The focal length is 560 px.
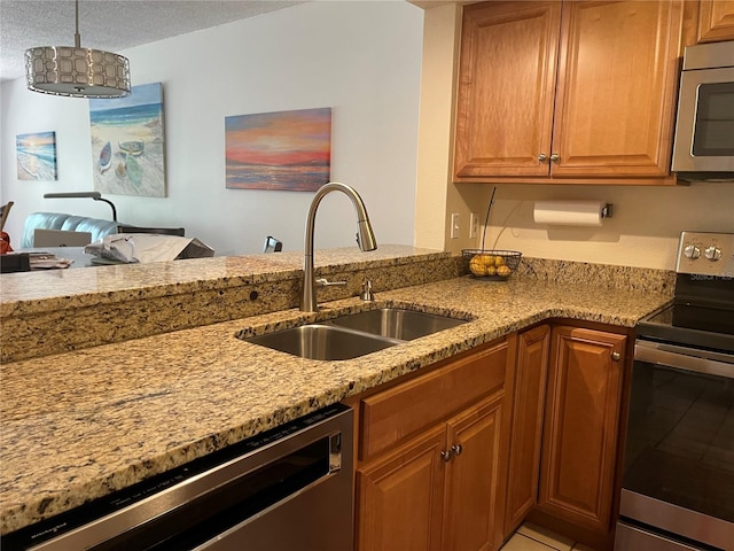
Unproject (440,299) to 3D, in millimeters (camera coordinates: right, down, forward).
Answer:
(283, 90, 2135)

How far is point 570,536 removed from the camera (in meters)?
2.16

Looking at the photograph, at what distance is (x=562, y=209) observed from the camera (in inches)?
97.0

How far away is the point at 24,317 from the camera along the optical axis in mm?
1243

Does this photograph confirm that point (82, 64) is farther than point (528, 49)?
Yes

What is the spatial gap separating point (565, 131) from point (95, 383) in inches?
77.1

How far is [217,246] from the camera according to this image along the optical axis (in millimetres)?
4676

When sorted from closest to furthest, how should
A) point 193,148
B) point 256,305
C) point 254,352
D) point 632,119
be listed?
point 254,352
point 256,305
point 632,119
point 193,148

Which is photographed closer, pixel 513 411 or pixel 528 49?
pixel 513 411

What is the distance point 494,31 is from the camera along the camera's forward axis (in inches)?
95.2

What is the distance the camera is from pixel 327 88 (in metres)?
3.72

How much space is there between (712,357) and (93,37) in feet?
17.7

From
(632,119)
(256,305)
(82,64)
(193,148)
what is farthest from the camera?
(193,148)

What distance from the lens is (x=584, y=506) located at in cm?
208

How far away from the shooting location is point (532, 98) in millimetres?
2344

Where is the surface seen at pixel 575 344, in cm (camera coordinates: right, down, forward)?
(75, 25, 203)

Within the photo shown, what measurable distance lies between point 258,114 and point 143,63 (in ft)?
5.84

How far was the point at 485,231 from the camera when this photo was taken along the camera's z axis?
2.85m

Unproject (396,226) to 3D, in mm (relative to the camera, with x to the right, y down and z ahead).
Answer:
(183, -305, 3492)

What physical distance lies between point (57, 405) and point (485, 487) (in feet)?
4.35

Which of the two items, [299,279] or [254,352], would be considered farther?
[299,279]

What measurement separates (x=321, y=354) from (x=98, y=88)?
8.17ft

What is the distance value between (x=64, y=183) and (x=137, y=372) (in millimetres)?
6121
